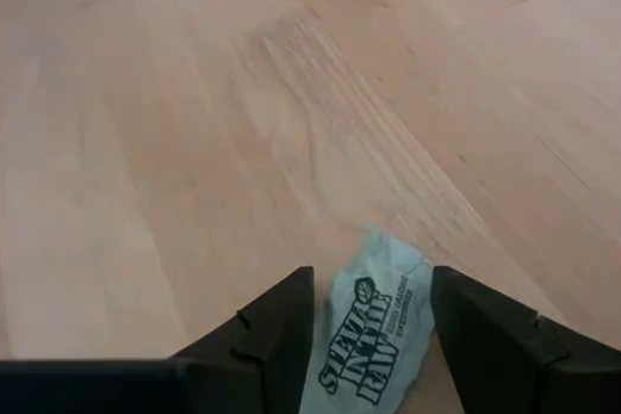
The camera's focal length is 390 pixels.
What's the spacing between the jaw tips and the Stevia sachet? In centimetres, please. Answer: 1.5 centimetres
